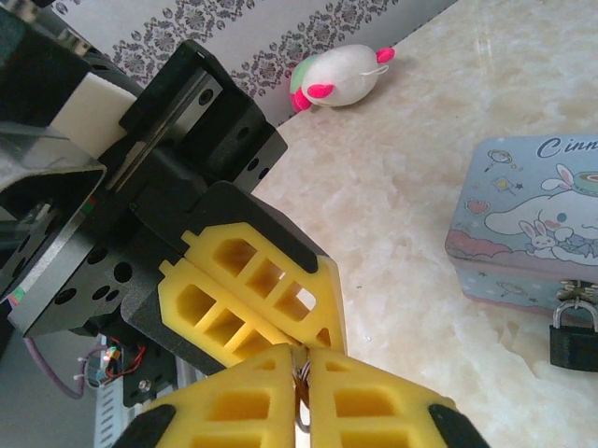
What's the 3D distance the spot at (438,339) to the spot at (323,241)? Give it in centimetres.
The distance is about 17.7 centimetres.

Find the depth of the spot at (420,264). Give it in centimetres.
It's about 36.7 centimetres away.

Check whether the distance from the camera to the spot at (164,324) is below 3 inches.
no

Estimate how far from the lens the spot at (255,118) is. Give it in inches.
It's 5.4 inches away.

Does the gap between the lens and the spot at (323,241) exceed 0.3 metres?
yes

